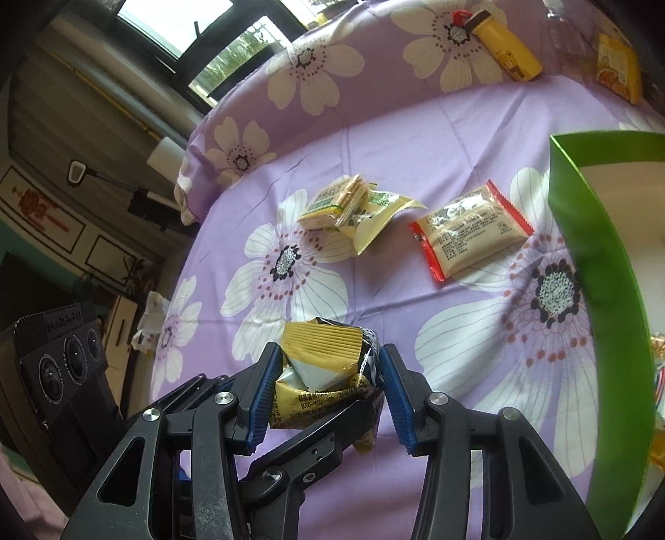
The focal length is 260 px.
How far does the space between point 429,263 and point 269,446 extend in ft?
0.728

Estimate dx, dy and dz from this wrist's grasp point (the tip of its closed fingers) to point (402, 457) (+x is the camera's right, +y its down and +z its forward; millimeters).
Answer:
(48, 84, 14)

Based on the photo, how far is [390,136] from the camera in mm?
324

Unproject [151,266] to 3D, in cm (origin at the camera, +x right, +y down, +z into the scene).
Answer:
(-170.1, -16.9, 199.7)

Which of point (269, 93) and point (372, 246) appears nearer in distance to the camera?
point (372, 246)

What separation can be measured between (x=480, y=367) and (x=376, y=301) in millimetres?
106

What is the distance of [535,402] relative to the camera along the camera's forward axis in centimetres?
11.1

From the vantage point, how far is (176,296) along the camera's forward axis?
0.475m

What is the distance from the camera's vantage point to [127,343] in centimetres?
153.7

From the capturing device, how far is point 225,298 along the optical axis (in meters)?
0.364

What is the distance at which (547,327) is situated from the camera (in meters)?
0.128

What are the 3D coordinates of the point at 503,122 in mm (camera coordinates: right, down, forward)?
(211, -197, 214)

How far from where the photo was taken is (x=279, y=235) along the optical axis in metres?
0.352

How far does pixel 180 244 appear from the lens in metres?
1.867

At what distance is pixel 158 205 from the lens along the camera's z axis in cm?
112.7

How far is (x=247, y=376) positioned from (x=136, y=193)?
1461mm

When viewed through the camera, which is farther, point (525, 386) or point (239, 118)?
point (239, 118)

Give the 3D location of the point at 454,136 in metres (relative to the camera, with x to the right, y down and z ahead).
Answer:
(0.152, -0.183, 0.252)

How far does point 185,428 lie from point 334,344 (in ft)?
0.208

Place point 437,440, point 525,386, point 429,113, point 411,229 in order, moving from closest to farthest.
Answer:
1. point 437,440
2. point 525,386
3. point 411,229
4. point 429,113

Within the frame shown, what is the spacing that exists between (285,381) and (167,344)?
1.461 ft

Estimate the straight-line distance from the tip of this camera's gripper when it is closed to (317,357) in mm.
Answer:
35

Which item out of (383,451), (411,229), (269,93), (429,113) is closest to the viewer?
(383,451)

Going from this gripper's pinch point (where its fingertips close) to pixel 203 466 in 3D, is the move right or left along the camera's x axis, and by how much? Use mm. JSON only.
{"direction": "left", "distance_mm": 33}

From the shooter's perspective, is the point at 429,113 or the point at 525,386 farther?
the point at 429,113

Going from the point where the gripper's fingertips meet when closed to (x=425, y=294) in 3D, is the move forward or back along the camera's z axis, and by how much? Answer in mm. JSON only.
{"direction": "forward", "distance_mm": 68}

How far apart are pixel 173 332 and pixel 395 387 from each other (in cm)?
46.8
